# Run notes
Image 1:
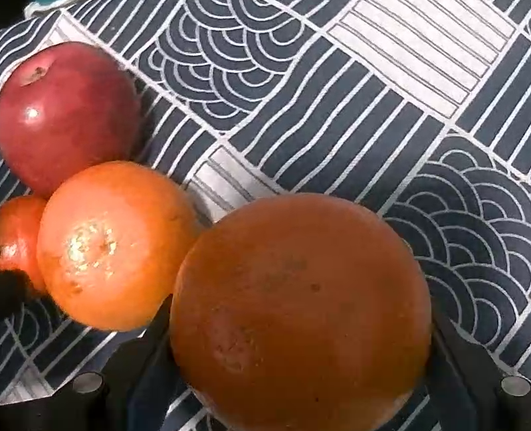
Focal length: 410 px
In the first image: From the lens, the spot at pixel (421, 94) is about 17 cm away.
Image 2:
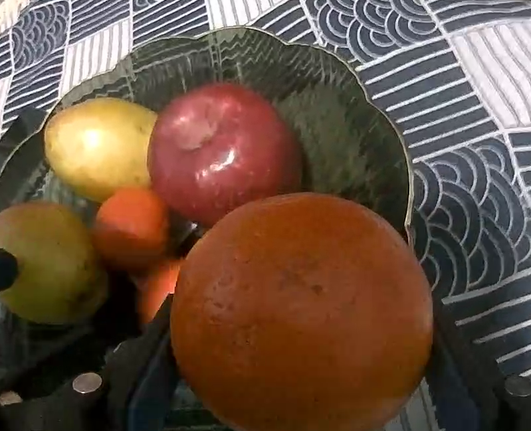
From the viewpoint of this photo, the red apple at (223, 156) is 17 cm away.
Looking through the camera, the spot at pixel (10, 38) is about 34 cm away.
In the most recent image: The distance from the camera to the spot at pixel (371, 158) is 17 cm.
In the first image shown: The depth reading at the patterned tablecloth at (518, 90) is 16 cm.
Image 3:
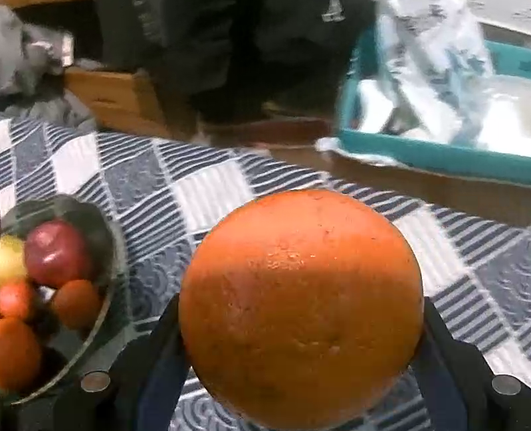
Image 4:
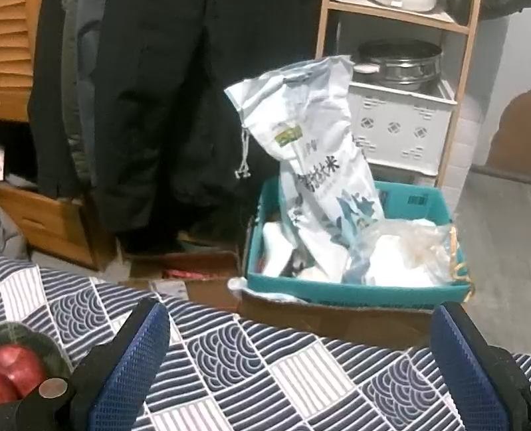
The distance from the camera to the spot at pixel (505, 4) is 65 cm.
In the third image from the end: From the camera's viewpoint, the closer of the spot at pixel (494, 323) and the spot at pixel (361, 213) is the spot at pixel (361, 213).
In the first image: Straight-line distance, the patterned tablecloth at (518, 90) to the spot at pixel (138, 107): 18 cm.
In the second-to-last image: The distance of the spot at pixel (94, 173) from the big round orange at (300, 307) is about 44 cm.
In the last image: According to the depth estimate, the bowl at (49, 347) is 41 cm from the camera.
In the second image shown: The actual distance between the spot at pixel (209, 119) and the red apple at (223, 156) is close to 2 cm.
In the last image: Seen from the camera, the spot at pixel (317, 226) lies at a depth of 66 cm.
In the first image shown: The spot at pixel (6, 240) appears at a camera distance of 15 cm.
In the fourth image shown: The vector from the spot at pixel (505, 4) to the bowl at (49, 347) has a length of 96 cm.
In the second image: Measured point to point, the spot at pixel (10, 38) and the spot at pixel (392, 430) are 47 cm apart.
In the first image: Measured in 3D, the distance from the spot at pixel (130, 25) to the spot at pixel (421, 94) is 16 cm.
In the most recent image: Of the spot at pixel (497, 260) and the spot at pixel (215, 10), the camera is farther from the spot at pixel (497, 260).
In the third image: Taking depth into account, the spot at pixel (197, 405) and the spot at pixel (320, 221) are 25 cm apart.
